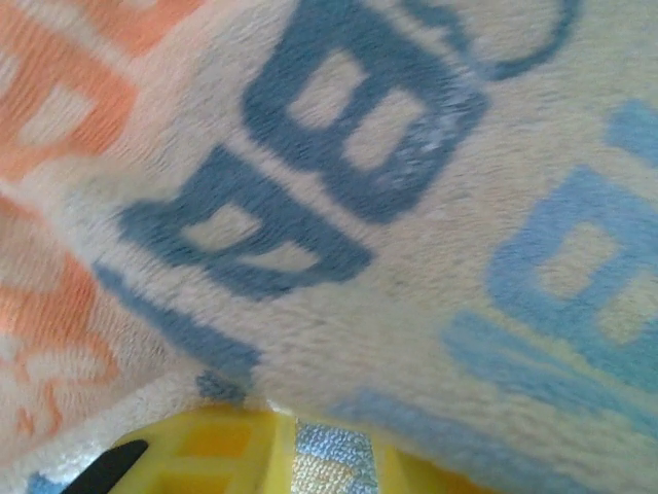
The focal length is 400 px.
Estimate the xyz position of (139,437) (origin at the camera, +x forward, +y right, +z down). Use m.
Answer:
(0.065, -0.032, 0.032)

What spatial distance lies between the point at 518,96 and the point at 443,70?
0.53 inches

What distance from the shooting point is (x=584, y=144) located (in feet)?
0.220

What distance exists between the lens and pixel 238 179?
71 millimetres

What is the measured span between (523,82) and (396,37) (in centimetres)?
2.3

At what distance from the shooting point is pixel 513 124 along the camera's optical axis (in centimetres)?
6.8

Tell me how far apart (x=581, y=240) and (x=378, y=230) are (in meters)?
0.035

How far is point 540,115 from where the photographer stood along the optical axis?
0.067 metres

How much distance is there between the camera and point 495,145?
0.068 metres

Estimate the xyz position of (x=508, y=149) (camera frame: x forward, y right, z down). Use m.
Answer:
(0.068, 0.030, -0.016)

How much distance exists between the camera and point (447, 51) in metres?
0.071

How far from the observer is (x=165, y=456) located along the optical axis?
0.197 feet

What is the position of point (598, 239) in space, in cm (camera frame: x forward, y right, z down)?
(6.9, 4.6, -0.1)

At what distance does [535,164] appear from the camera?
6.8cm

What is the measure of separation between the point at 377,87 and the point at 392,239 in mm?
27

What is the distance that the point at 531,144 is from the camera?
0.068 m
